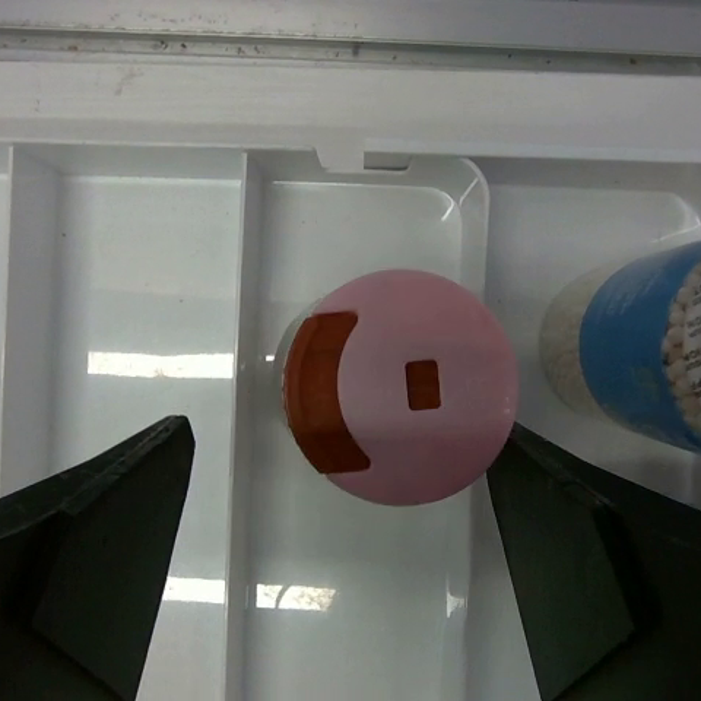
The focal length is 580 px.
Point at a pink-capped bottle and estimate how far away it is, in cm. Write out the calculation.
Pixel: (400, 387)
Endpoints: (400, 270), (400, 504)
Apparent size = 504 - 270 = 234 px
Real size: about 4.8 cm
Distance = focal length * real size / apparent size = 580 * 4.8 / 234 = 11.9 cm
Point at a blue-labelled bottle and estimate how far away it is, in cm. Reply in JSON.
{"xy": [691, 365], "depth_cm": 12.5}
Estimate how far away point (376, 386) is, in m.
0.114
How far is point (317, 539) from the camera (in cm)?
22.1
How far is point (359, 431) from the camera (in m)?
0.114
